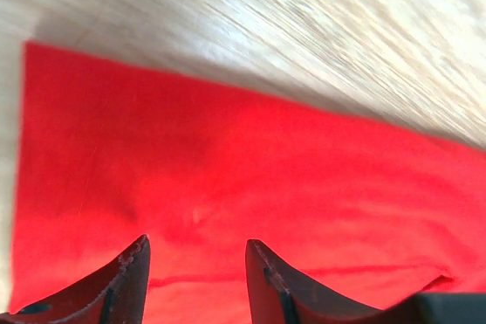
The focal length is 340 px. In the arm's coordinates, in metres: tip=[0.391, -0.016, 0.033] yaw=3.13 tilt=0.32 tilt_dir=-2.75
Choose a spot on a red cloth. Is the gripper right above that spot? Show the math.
Red cloth: at (201, 166)
Where the gripper would land: (186, 208)
Offset right in the image ≈ 0.008 m
Offset up in the image ≈ 0.024 m
Image right, in the arm's axes = (cos(yaw), sin(yaw)) = (cos(3.13), sin(3.13)) = (-1.000, 0.012)
Image up, in the arm's axes = (-sin(yaw), cos(yaw)) = (-0.012, -1.000)
Move = offset right * image right + offset up * image up = 0.008 * (-1.000, 0.012) + 0.024 * (-0.012, -1.000) = (-0.008, -0.024) m
New position = tip + move = (0.391, -0.016) + (-0.008, -0.024) = (0.383, -0.040) m
Length of the move = sqrt((-0.008)^2 + (-0.024)^2) = 0.025 m
Lined up (within 0.02 m)? 0.025 >= 0.02, so no
